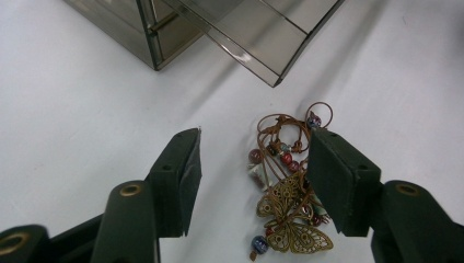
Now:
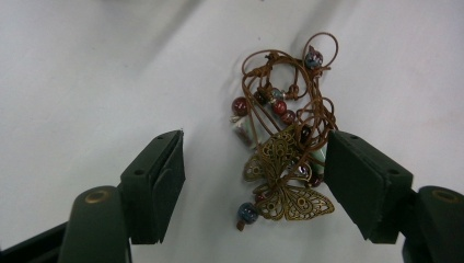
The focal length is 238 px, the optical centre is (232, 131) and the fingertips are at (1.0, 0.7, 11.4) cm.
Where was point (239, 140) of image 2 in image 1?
[253, 183]
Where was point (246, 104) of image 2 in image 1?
[260, 154]
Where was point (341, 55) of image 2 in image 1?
[337, 119]
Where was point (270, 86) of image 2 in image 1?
[279, 141]
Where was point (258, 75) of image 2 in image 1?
[270, 132]
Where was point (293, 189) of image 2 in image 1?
[298, 225]
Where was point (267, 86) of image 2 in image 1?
[277, 141]
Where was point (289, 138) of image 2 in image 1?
[294, 183]
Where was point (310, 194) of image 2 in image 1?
[312, 231]
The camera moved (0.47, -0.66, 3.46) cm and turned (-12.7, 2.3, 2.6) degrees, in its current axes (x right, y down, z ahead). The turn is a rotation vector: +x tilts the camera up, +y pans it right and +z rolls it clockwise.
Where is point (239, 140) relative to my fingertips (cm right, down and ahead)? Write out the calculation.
Same point in image 1: (253, 183)
Lens distortion: small
With the camera's turn undone = (253, 183) rotated by (12.7, -2.3, -2.6) degrees = (244, 129)
Shift in y = 129 - 140 = -11 px
Pixels from centre = 129 - 131 = -2 px
Depth = (focal length * move down - pixels from centre * move ahead) / shift = (238 * (-0.66) - (-2) * 3.46) / (-11) = (-157.08 - (-6.92)) / (-11) = -150.16 / (-11) = 13.7 cm
Right of the camera = (x - centre x) * depth / focal length = (239 - 232) * 13.7 / 238 = 0.4 cm
Down from the camera = (y - centre y) * depth / focal length = (140 - 131) * 13.7 / 238 = 0.5 cm
From the fingertips = (right, down, depth) - fingertips = (0.4, 0.5, 13.7) - (1.0, 0.7, 11.4) = (-0.6, -0.2, 2.3) cm
Between the fingers? no
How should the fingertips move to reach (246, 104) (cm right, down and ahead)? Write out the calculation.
Same point in image 1: (260, 154)
Lens distortion: small
With the camera's turn undone = (260, 154) rotated by (12.7, -2.3, -2.6) degrees = (250, 100)
Shift in x = 250 - 246 = 4 px, too small to triangulate
Depth ~ 12.4 cm
Right of the camera = (x - centre x) * depth / focal length = (246 - 232) * 12.4 / 238 = 0.7 cm
Down from the camera = (y - centre y) * depth / focal length = (104 - 131) * 12.4 / 238 = -1.4 cm
From the fingertips = (right, down, depth) - fingertips = (0.7, -1.4, 12.4) - (1.0, 0.7, 11.4) = (-0.3, -2.1, 1.0) cm
Between the fingers? no
